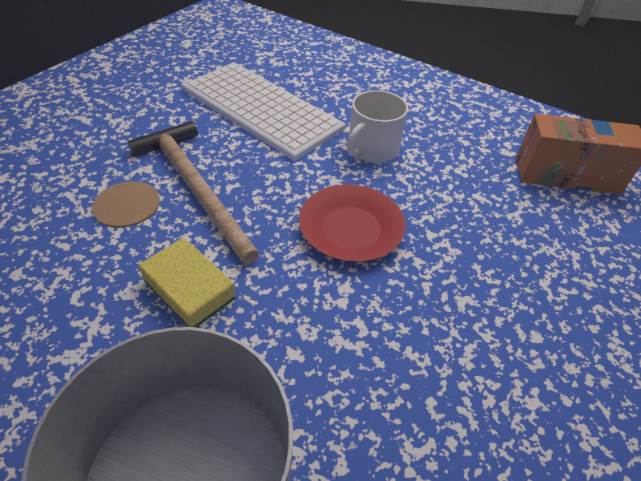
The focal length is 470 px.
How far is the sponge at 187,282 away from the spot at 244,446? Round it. That's roughly 20 centimetres.
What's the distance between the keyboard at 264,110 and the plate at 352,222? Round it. Roughly 30 centimetres.
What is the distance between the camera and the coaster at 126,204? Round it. Roughly 69 centimetres from the viewpoint.
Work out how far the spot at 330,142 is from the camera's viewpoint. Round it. The spot at 330,142 sits about 82 centimetres away.
